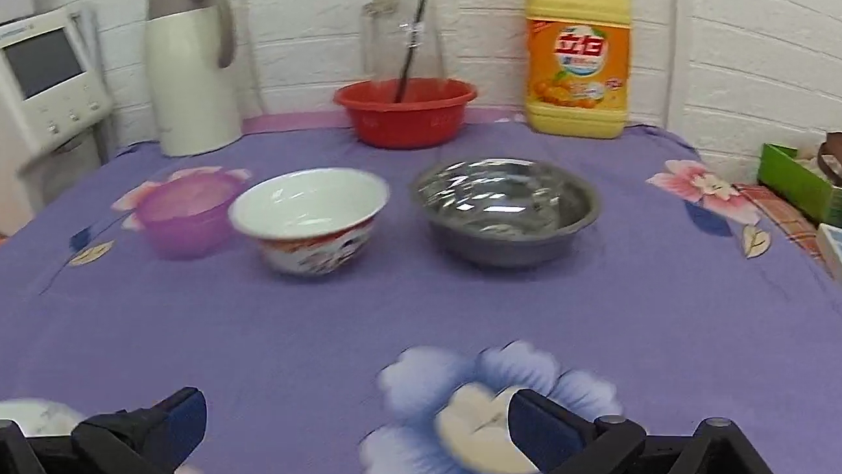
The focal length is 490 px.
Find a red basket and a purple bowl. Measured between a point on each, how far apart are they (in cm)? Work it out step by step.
Red basket: at (429, 117), depth ≈ 53.4 cm
Purple bowl: at (184, 220), depth ≈ 35.7 cm
Difference across the image ≈ 25.6 cm
Depth difference = 53.4 - 35.7 = 17.7 cm
Total distance = √(difference across the image² + depth difference²) = √(25.6² + 17.7²) = 31.1 cm
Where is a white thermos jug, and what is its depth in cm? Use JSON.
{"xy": [188, 38], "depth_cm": 56.6}
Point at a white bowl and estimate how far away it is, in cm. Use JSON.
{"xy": [307, 240], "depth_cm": 30.1}
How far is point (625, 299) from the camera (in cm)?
29.3
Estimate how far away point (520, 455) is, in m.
0.208
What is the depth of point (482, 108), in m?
0.679
